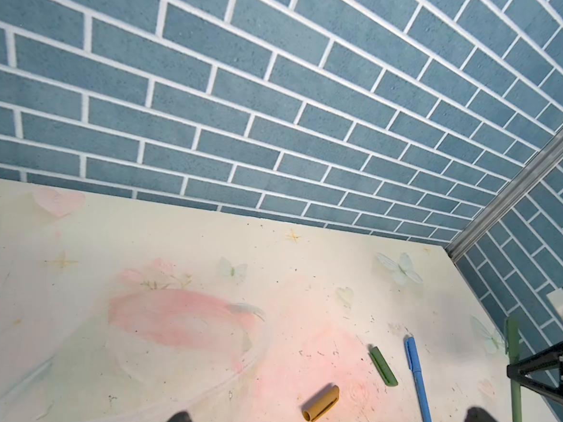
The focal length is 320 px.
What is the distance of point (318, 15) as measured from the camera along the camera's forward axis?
0.400 m

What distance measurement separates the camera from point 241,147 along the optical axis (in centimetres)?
49.8

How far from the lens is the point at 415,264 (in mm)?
689

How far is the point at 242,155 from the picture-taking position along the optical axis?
507 mm

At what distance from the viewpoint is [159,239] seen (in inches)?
18.56

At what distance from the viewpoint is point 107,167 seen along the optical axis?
0.478 meters

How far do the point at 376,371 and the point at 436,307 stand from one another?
0.796 feet

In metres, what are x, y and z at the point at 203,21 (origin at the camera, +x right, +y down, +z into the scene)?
(-0.082, -0.192, 0.385)

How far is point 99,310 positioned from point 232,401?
0.171m

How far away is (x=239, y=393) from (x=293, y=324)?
12.0 cm

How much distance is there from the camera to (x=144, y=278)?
42.2 centimetres

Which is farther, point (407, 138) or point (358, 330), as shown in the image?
point (407, 138)

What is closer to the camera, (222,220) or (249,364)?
(249,364)

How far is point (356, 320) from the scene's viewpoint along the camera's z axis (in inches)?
19.77

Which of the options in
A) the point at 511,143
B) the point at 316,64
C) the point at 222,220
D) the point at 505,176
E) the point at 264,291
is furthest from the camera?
the point at 505,176

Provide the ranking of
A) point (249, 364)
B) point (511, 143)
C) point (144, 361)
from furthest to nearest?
point (511, 143) → point (249, 364) → point (144, 361)

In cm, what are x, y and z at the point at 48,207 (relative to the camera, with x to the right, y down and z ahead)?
(-28.1, -0.2, 44.3)

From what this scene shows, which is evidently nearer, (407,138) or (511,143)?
(407,138)

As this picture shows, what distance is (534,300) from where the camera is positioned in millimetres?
639

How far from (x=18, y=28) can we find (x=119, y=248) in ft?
0.746

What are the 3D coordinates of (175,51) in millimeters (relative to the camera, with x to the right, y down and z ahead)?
(-117, -166, 400)

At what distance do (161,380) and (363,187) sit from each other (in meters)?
0.436

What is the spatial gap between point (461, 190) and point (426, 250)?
0.522 ft
